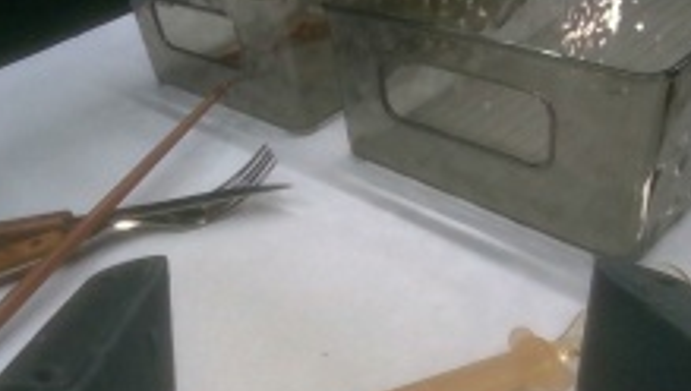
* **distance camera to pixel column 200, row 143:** 14.9 inches
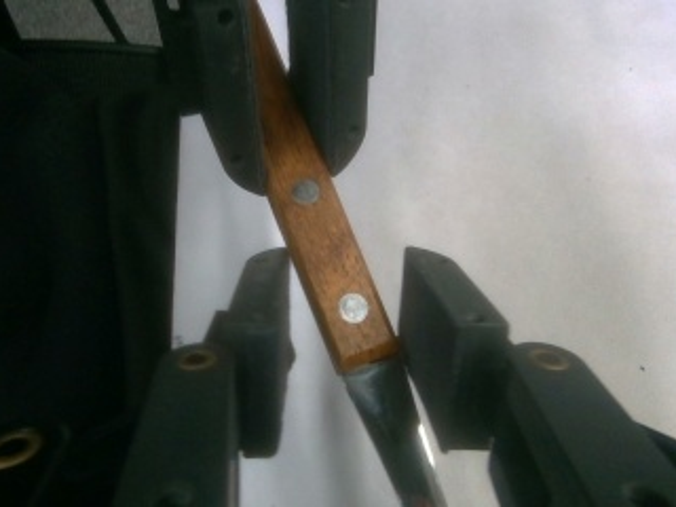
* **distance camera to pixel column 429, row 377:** 3.0 inches
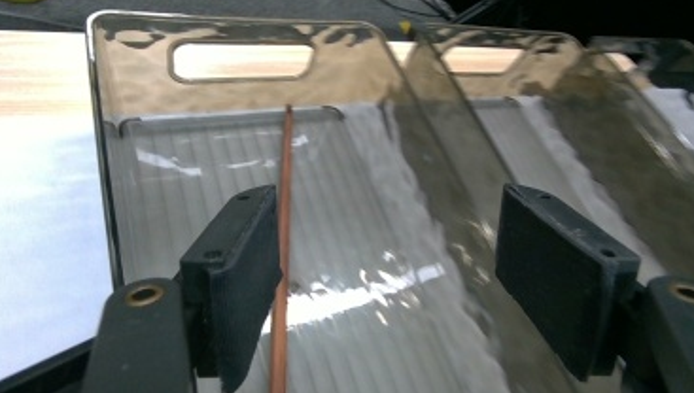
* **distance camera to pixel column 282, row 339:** 8.3 inches
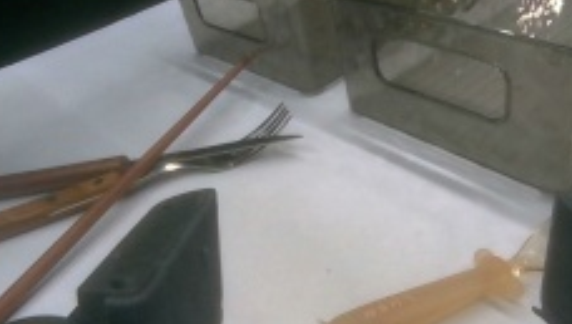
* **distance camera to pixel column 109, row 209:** 11.9 inches
